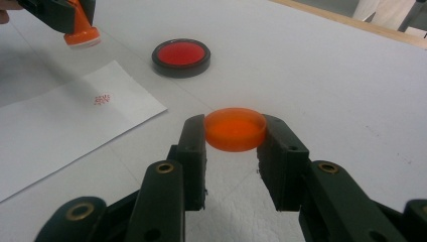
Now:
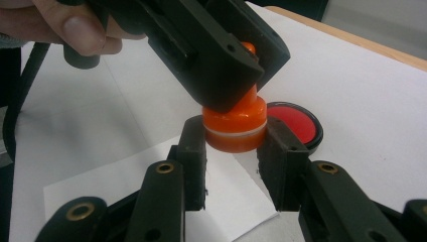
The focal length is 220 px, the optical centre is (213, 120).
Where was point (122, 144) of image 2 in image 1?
[34, 86]
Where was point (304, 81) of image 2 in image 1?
[207, 25]
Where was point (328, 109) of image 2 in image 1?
[222, 42]
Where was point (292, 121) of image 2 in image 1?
[186, 51]
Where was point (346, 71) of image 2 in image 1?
[244, 15]
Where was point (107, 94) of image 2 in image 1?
[18, 52]
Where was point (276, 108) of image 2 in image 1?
[175, 44]
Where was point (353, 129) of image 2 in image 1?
[239, 53]
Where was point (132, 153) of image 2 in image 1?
[44, 91]
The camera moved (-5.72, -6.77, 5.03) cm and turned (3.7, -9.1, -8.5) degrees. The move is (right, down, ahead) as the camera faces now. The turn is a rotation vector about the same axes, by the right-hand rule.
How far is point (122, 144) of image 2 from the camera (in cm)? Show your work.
Match in image 1: (34, 86)
Lens distortion: small
With the camera's turn undone = (34, 86) rotated by (-3.7, 9.1, 8.5) degrees = (92, 82)
Disparity in y = 82 - 144 = -62 px
Pixels from centre = 82 - 120 = -38 px
Depth = (focal length · move down - pixels from centre · move ahead) / disparity = (220 · (-6.77) - (-38) · 5.03) / (-62) = (-1489.4 - (-191.14)) / (-62) = -1298.26 / (-62) = 20.9 cm
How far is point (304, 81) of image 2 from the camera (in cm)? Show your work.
Match in image 1: (207, 25)
Lens distortion: small
With the camera's turn undone = (207, 25) rotated by (-3.7, 9.1, 8.5) degrees = (255, 43)
Disparity in x = 255 - 304 = -49 px
Pixels from centre = 255 - 213 = 42 px
Depth = (focal length · move right - pixels from centre · move ahead) / disparity = (220 · (-5.72) - 42 · 5.03) / (-49) = (-1258.4 - 211.26) / (-49) = -1469.66 / (-49) = 30.0 cm
